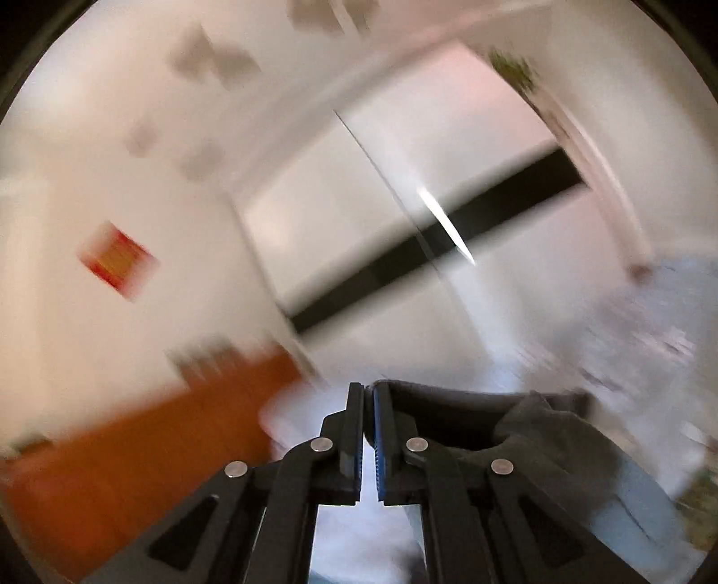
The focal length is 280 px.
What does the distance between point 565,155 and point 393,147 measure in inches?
40.20

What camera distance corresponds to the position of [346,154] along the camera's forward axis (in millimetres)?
1523

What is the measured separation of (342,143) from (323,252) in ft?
2.399

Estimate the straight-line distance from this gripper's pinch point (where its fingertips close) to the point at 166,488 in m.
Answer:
1.072

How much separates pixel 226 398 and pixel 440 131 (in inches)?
70.75

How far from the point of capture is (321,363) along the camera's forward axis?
6.088 ft

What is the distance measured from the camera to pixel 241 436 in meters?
1.055

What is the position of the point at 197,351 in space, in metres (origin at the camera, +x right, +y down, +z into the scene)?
(-0.862, 0.195, 1.232)

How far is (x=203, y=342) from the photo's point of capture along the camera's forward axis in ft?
4.232

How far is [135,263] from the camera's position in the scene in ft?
3.504

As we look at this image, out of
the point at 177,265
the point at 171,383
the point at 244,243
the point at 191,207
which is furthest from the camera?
the point at 244,243

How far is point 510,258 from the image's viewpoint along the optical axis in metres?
1.296

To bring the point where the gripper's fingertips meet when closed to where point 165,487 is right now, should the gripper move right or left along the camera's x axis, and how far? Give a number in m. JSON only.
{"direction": "left", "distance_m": 0.722}

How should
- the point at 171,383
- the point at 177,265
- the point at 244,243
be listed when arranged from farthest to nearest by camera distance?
the point at 244,243
the point at 177,265
the point at 171,383

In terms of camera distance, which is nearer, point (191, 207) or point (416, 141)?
point (416, 141)

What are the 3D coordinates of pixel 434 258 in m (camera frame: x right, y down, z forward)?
(0.383, -0.302, 1.456)

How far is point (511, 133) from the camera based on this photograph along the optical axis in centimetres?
113.2

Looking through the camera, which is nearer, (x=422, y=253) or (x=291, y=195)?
(x=422, y=253)

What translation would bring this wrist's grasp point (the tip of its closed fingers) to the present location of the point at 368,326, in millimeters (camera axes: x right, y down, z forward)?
(27, 47, 1544)

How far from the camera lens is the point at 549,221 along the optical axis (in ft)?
3.825

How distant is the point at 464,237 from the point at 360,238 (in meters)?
0.607

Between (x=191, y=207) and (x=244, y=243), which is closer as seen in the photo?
(x=191, y=207)

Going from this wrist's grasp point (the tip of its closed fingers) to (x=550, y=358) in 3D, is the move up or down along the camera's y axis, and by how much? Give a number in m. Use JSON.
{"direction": "down", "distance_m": 0.135}

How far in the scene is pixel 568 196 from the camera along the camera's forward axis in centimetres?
108.7

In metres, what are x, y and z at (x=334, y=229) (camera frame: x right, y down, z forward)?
(-0.186, -0.520, 1.647)

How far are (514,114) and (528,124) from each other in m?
0.097

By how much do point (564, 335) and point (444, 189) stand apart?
38.04 inches
